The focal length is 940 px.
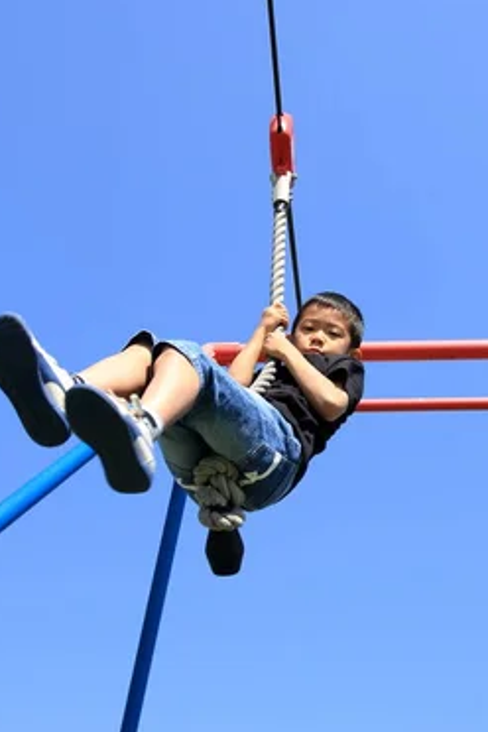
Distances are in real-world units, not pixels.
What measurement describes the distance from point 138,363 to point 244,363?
1.96ft

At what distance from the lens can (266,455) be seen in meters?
2.34

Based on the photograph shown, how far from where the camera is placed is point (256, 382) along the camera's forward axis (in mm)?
2607

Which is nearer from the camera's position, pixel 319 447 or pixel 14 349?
pixel 14 349

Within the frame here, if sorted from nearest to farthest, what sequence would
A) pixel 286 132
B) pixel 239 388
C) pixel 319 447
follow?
1. pixel 239 388
2. pixel 319 447
3. pixel 286 132

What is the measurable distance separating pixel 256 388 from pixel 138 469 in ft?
2.47

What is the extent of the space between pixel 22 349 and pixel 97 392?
26cm

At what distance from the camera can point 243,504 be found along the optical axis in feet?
7.92

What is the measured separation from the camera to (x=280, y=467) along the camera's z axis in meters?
2.39

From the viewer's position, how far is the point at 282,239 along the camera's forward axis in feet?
10.6

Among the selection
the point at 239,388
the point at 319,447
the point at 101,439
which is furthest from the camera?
the point at 319,447

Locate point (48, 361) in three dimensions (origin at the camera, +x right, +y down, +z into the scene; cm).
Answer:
(-41, -1, 201)

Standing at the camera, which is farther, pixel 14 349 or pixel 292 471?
pixel 292 471

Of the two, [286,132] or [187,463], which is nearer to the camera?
[187,463]

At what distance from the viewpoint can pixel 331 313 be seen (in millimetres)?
3094

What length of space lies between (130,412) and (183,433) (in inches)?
17.4

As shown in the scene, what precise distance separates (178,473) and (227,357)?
1.94 metres

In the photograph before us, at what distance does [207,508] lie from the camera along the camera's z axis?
7.90ft

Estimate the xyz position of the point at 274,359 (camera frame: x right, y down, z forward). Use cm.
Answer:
(9, -2, 268)

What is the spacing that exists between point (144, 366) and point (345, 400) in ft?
2.17

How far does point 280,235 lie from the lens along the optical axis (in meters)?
3.25

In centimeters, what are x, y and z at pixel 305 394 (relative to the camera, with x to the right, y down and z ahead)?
(17, 8, 261)

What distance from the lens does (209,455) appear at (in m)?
2.40
